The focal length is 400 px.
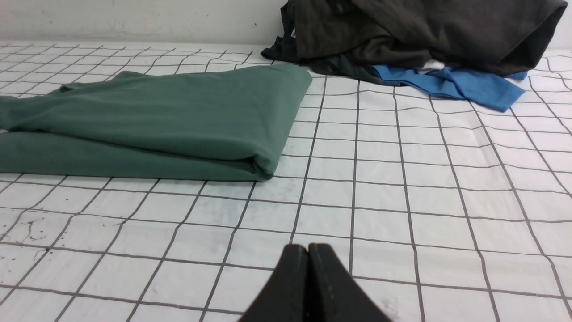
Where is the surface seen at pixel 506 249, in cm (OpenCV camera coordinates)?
(16.3, 6.2, 31.4)

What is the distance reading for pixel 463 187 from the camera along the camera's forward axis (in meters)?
0.379

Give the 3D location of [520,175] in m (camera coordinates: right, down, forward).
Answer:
(0.217, 0.007, 0.392)

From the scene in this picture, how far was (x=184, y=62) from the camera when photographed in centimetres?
67.5

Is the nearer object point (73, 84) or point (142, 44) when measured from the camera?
point (73, 84)

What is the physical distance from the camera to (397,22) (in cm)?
55.4

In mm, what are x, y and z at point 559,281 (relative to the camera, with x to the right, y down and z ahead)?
(187, 80, 287)

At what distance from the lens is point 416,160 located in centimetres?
41.7

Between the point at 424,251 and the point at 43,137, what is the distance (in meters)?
0.388

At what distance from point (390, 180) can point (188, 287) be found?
8.19 inches

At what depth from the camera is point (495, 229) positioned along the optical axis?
0.332 meters

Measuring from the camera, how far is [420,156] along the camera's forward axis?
42.3 cm

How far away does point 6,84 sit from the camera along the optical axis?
62.5 centimetres

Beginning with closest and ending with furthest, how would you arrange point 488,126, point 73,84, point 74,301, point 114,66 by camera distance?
point 74,301 < point 488,126 < point 73,84 < point 114,66

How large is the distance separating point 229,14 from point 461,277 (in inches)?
24.07

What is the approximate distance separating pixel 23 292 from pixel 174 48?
1.762ft

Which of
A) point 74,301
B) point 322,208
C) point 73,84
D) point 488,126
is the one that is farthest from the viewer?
point 73,84

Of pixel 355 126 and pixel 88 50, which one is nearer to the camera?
pixel 355 126

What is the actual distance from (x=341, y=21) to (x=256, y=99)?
0.728ft

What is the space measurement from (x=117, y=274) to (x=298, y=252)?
24.8 centimetres

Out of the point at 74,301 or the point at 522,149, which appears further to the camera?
the point at 522,149

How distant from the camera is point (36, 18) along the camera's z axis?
31.01 inches

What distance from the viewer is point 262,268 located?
306 mm
